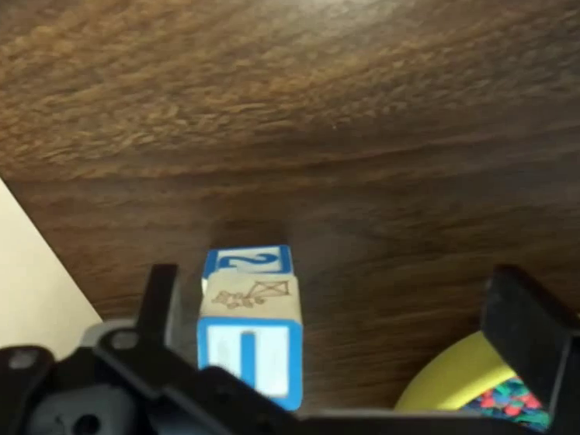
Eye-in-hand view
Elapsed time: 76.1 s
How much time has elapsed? 76.1 s
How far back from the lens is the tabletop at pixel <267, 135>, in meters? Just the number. 0.201
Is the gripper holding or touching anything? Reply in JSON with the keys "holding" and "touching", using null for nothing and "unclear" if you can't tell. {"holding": null, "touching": "unclear"}
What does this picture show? A black robot gripper is open above a dark wood-grain surface, with blue-edged toy blocks near one finger and a curved yellow object near the other.
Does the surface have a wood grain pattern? Yes, it does.
